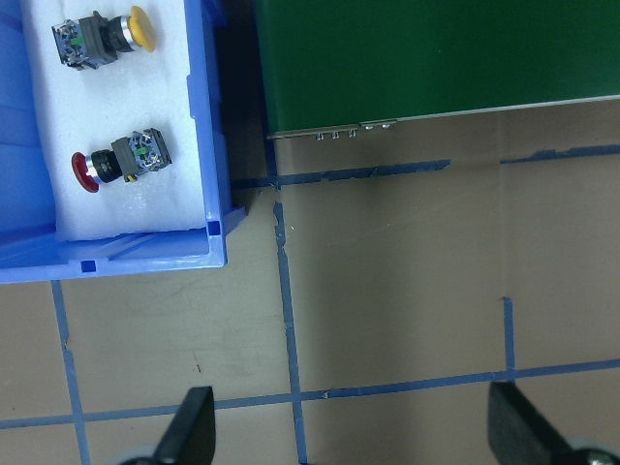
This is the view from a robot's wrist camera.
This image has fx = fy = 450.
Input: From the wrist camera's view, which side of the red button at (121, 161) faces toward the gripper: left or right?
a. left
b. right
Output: b.
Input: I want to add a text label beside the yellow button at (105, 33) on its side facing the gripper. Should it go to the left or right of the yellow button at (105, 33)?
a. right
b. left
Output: a.
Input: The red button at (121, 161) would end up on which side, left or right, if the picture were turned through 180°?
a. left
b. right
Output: b.
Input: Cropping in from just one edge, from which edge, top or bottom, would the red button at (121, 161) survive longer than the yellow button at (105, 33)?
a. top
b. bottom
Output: a.
